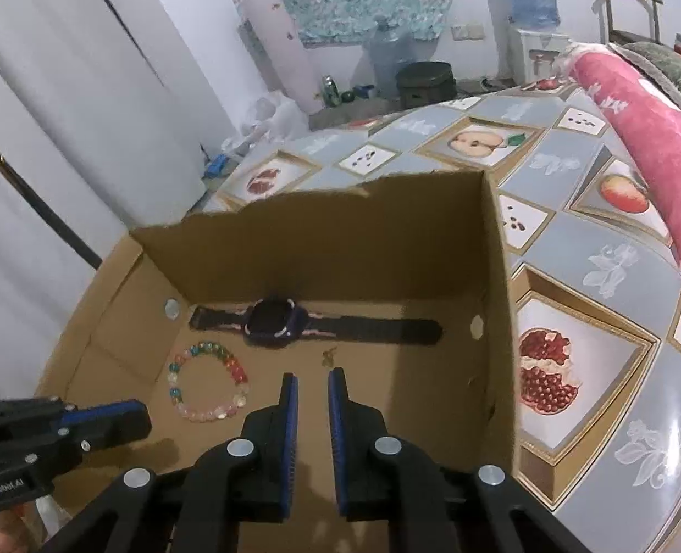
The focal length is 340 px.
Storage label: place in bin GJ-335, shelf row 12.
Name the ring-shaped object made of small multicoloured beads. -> It is a beaded bracelet.
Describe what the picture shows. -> A black gripper reaches into an open cardboard box holding a watch and a beaded bracelet, on a surface covered with a fruit-patterned cloth.
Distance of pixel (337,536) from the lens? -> I'd say 16.2 centimetres.
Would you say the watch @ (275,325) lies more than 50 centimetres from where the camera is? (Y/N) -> N
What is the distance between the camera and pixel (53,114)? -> The camera is 83.0 centimetres from pixel (53,114).
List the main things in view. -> Cardboard box, watch, beaded bracelet, black gripper, fruit-patterned tablecloth, water bottles
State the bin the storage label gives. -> The bin is GJ-335.
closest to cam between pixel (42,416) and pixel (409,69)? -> The nearer one is pixel (42,416).
